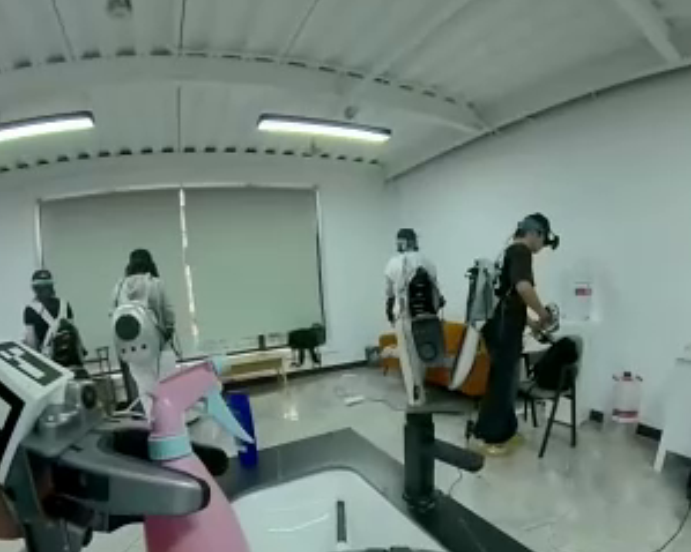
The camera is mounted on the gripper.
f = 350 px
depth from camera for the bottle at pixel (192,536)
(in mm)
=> 184 millimeters
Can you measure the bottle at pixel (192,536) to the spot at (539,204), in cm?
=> 363.1 centimeters
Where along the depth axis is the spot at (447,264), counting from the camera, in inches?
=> 168.2 inches
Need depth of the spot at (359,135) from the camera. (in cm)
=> 331.7 centimeters
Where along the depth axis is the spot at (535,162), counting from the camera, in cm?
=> 317.5 centimeters
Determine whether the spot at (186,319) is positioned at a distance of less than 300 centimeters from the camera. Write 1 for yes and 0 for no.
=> 0
